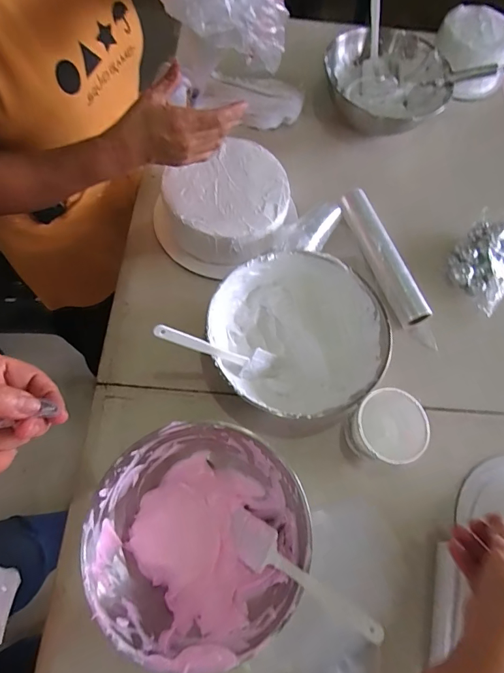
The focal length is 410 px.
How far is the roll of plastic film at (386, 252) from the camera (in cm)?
65.6
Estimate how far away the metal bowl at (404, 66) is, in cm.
76.9
